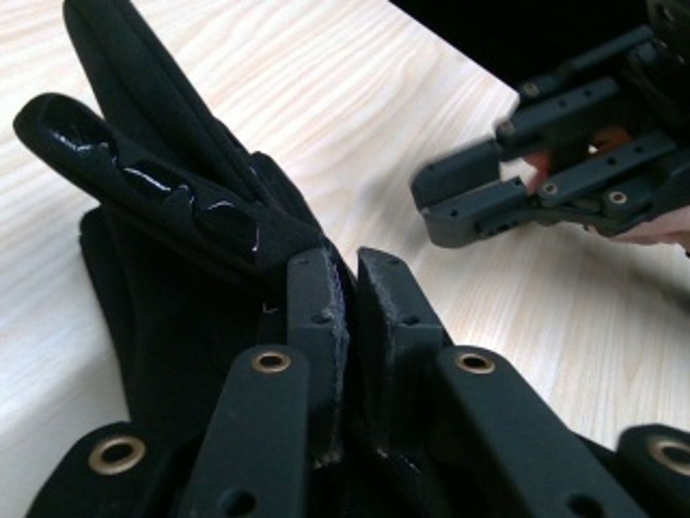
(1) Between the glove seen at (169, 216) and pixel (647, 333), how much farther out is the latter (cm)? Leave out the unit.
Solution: 17.0
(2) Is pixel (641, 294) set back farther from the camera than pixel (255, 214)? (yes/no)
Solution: yes
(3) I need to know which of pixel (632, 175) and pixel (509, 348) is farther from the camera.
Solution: pixel (509, 348)
